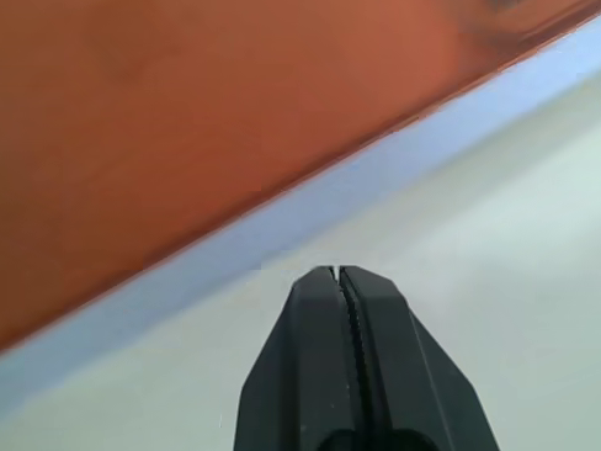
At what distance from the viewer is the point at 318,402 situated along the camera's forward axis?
0.060 metres

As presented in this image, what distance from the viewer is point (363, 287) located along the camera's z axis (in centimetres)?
8.0

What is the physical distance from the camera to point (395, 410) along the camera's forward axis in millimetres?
59

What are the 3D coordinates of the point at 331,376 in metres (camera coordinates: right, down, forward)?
(0.004, 0.020, 0.064)

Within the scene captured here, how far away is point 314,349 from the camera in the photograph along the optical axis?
68 millimetres

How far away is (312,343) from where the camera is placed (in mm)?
68

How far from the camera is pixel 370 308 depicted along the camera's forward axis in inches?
2.94

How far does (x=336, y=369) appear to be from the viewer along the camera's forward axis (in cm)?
6.5

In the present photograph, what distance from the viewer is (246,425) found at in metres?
0.062

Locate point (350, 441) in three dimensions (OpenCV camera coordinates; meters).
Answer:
(0.006, 0.026, 0.058)

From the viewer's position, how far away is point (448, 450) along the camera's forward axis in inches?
2.22
